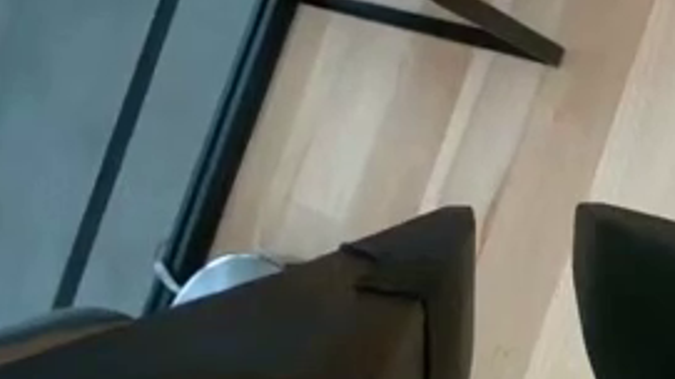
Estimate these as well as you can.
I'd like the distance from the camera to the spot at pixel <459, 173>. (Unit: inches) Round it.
18 inches

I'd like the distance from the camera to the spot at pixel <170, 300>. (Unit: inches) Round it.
21 inches

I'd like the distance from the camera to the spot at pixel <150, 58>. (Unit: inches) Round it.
77 inches

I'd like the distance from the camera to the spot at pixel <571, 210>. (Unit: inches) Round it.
16 inches

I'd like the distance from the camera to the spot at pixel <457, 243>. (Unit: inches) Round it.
4 inches

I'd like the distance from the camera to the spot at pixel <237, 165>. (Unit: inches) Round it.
21 inches

